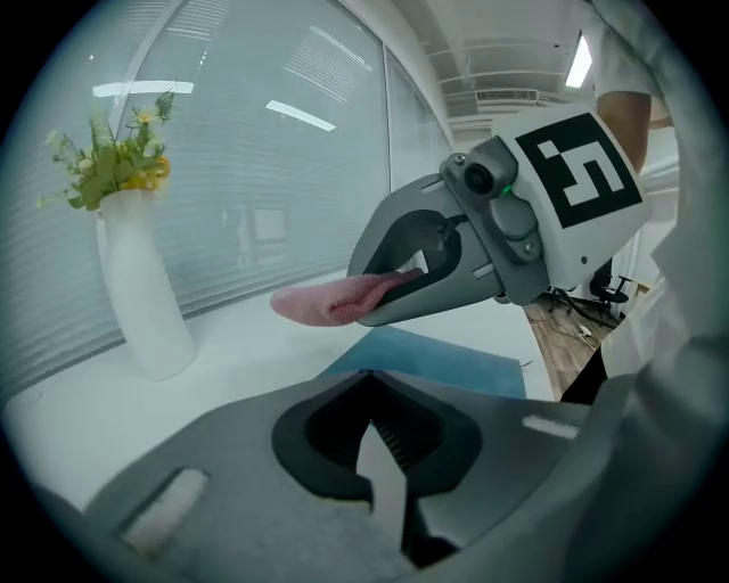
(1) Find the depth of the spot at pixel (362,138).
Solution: 0.644 meters
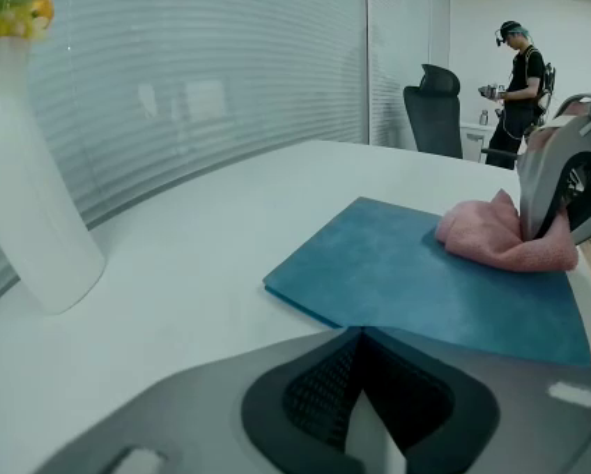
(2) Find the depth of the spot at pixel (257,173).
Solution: 0.408 meters
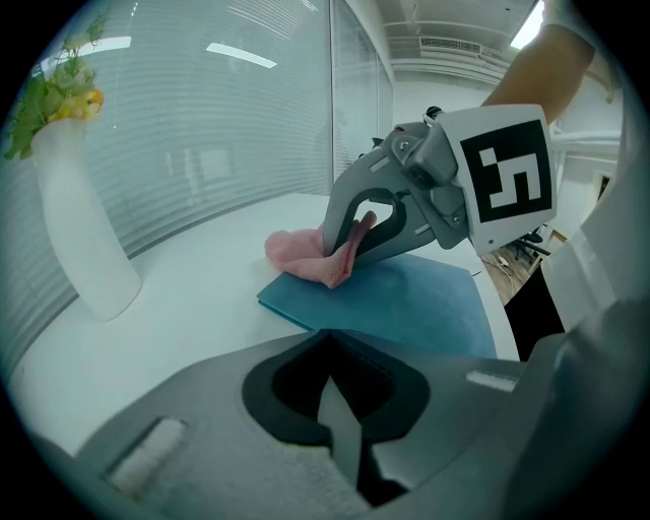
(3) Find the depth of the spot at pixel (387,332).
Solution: 0.113 meters
